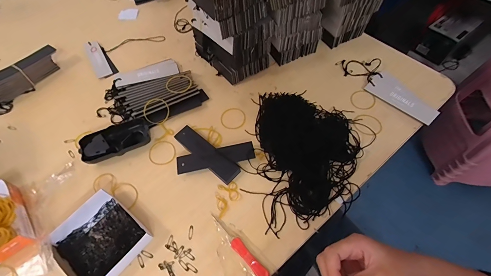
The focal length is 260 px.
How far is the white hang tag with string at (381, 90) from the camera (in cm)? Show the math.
Endpoints: (344, 59), (432, 121)
Real size ≈ 20.7 cm
Apparent size = √((432 − 344)² + (121 − 59)²) = 108 px
Distance from the camera = focal length × real size / apparent size = 260 × 20.7 / 108 = 49.8 cm
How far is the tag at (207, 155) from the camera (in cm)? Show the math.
Endpoints: (174, 136), (231, 181)
Real size ≈ 12.1 cm
Apparent size = √((231 − 174)² + (181 − 136)²) = 73 px
Distance from the camera = focal length × real size / apparent size = 260 × 12.1 / 73 = 43.1 cm
